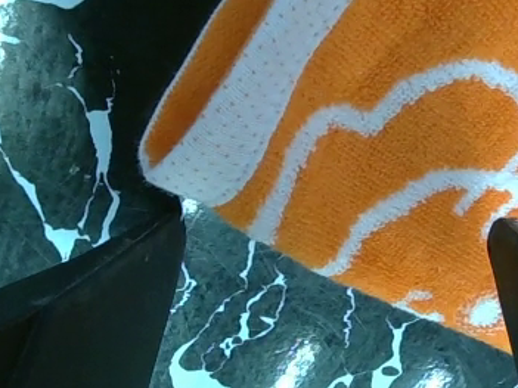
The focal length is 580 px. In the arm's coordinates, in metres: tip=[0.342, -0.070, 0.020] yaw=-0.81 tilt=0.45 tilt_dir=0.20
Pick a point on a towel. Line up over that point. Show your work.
Towel: pixel (471, 37)
Where the gripper would land: (332, 236)
Gap right in the image: about 0.031 m
Gap up in the image: about 0.052 m
Image right, in the arm's axes = (cos(yaw), sin(yaw)) = (cos(-0.81), sin(-0.81)) = (0.689, -0.724)
Image up, in the arm's axes = (-sin(yaw), cos(yaw)) = (0.724, 0.689)
Move = gap right * image right + gap up * image up = 0.031 * (0.689, -0.724) + 0.052 * (0.724, 0.689) = (0.059, 0.013) m
Target = tip + move = (0.342, -0.070) + (0.059, 0.013) = (0.401, -0.057) m
Distance to move = sqrt(0.059^2 + 0.013^2) = 0.060 m
Already lined up (within 0.02 m)? 0.060 >= 0.02, so no
